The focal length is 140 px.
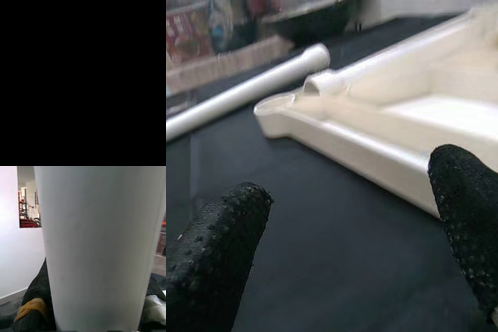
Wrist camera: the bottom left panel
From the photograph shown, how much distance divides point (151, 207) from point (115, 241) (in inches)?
0.65

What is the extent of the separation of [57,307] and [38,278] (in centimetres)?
1.8

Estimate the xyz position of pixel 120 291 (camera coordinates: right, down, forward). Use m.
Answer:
(0.016, 0.017, 0.059)

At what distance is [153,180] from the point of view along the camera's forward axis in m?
0.046

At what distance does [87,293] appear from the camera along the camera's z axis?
0.059 meters

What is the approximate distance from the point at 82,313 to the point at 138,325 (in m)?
0.030

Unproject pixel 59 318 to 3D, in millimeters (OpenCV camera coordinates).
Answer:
(-11, 32, 65)

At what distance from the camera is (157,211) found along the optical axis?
0.168 feet

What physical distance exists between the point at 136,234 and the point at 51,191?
0.034m

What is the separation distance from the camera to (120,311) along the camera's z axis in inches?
2.48

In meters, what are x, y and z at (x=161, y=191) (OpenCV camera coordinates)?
(0.027, -0.020, 0.049)

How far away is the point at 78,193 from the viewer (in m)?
0.047

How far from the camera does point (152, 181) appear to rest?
1.82 inches

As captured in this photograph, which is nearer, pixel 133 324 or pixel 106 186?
pixel 106 186

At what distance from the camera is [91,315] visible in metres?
0.061

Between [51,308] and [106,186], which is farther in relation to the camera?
[51,308]

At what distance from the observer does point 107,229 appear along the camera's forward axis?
0.050 m

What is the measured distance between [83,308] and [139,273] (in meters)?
0.028

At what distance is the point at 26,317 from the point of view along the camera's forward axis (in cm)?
6.2
